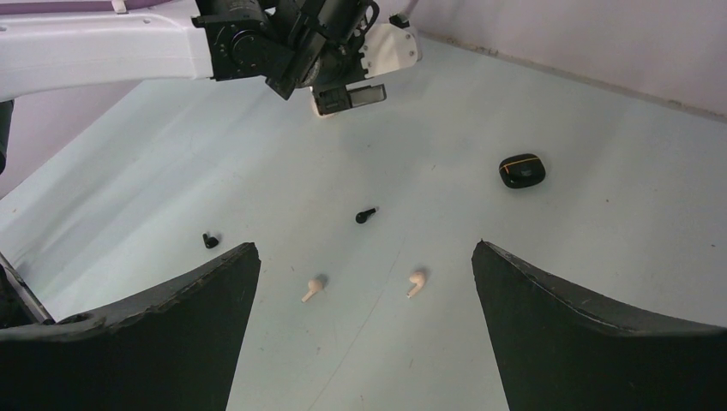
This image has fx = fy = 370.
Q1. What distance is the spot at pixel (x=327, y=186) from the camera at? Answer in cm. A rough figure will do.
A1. 53 cm

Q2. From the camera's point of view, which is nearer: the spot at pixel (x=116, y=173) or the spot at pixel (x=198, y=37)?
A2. the spot at pixel (x=198, y=37)

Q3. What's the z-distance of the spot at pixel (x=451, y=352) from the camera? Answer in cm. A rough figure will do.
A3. 39 cm

